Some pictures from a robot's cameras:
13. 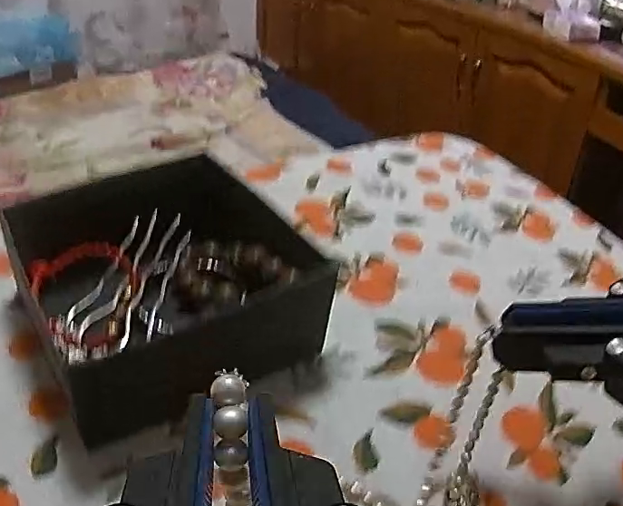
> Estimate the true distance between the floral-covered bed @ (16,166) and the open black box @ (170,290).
900 mm
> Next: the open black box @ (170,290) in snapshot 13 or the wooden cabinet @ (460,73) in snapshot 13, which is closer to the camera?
The open black box
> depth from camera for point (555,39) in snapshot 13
1266 mm
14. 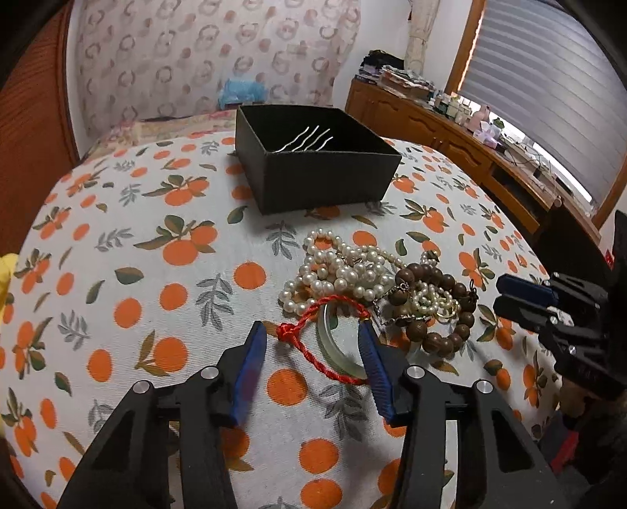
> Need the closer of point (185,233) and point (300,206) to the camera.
Point (185,233)
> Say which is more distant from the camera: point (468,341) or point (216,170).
Point (216,170)
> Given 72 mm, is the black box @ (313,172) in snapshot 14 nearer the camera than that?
No
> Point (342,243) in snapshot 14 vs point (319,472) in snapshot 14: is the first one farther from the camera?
Yes
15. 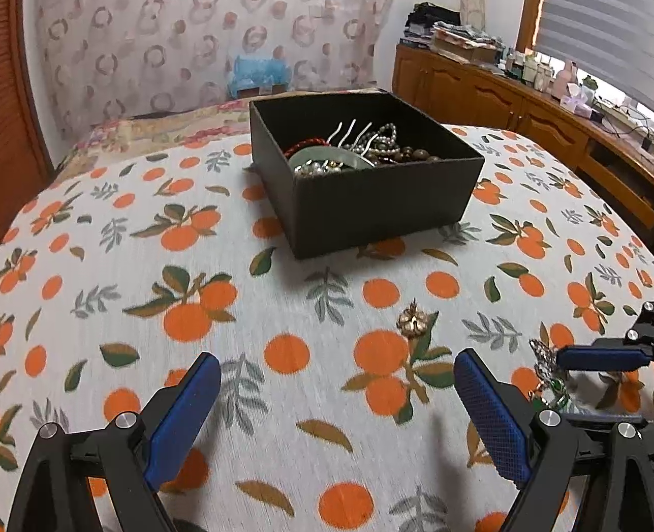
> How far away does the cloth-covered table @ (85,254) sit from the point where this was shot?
176 mm
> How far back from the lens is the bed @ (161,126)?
1046 mm
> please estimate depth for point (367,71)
1859 mm
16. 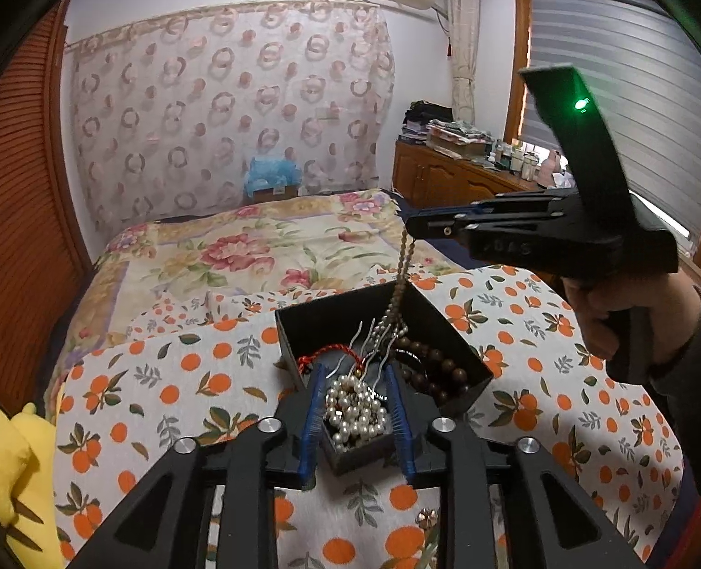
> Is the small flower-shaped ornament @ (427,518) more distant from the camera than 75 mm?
Yes
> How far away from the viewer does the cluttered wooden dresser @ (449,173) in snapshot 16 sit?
1649 mm
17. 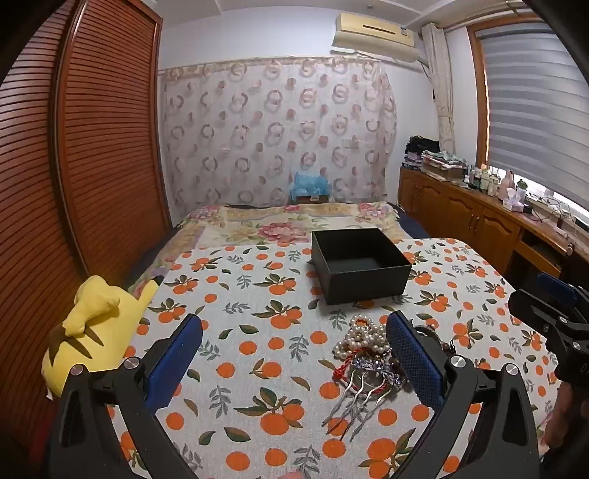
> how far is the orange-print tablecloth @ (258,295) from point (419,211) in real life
2058 mm
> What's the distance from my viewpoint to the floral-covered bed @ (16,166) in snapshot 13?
1004 mm
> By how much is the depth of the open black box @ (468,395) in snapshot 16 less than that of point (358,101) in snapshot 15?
71 mm
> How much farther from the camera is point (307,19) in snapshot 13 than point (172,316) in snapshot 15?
1877 mm
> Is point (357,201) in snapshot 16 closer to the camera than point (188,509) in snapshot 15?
No
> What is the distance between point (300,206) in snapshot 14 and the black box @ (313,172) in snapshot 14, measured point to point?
35 mm
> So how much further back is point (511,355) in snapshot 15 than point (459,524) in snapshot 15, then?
57 mm
